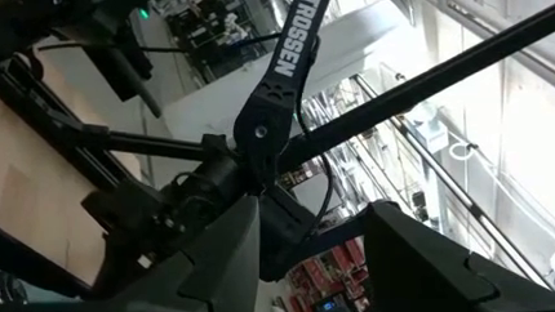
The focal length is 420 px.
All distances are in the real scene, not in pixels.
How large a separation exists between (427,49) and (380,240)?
168.28 inches

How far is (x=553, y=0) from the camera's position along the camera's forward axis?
7.813 feet

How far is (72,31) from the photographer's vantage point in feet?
1.443

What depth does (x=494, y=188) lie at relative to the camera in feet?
13.896

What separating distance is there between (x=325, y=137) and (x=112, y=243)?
373 millimetres

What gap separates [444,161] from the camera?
182.64 inches

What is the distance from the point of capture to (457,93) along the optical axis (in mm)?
4055

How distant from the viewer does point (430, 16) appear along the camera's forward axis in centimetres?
367.9

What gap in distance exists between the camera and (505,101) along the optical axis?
345.1cm

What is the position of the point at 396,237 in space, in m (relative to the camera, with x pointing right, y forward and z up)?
(0.024, 0.084, -0.016)

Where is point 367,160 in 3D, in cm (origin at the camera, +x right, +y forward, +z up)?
(108.3, 508.0, -5.2)

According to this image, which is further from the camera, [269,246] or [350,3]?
[350,3]

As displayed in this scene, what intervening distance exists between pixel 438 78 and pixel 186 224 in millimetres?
467

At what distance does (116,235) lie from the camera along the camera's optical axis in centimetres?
39.1

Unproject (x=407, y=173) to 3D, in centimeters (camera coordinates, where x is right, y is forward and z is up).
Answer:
(153.2, 496.4, -20.3)

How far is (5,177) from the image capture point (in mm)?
414

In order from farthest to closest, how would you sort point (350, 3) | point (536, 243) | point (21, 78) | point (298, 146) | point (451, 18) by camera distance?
point (350, 3), point (536, 243), point (451, 18), point (298, 146), point (21, 78)

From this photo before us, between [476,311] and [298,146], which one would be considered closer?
[476,311]

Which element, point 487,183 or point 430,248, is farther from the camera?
point 487,183

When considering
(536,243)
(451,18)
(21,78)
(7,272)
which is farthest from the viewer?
(536,243)

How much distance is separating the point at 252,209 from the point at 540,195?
4244mm

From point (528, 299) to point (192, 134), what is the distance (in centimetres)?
404.2

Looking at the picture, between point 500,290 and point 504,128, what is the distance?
13.491ft
